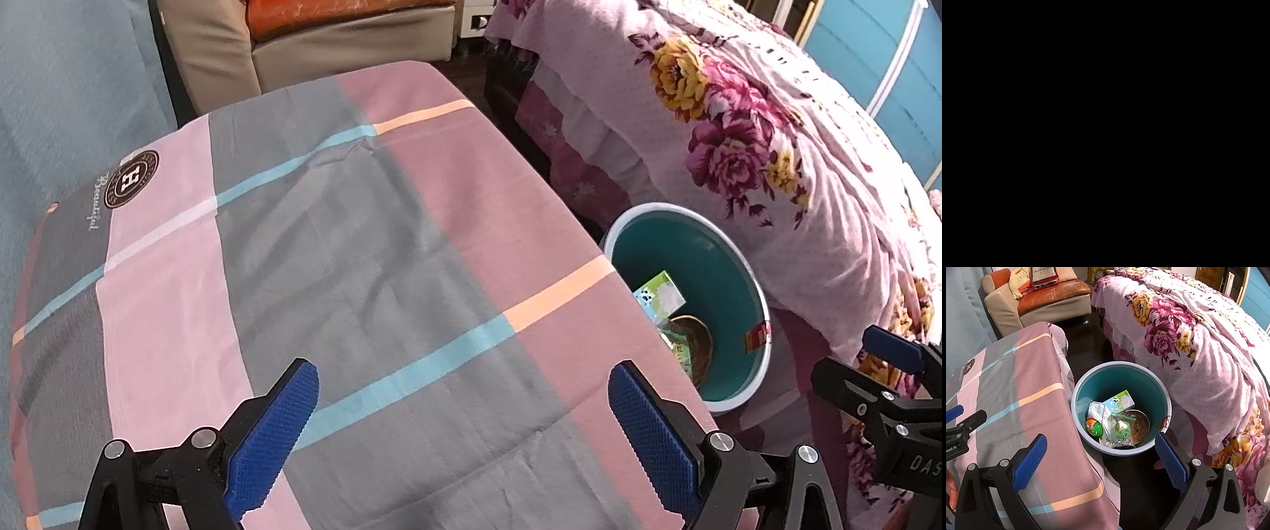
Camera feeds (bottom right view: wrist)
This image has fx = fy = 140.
Relative to the camera, is the point at 1124,286 nearer than the point at 1170,328? no
Relative to the camera, is the point at 1177,367 nearer than the point at 1170,470? no
Relative to the camera, is the point at 1114,402 nearer than the bin at 1165,396? no
Relative to the camera, is the point at 1192,330 nearer than the point at 1053,337? yes
I'd like to know the distance between the bin at 1165,396 and the point at 1192,330. Give it in centimetres. Just the number. 18.4
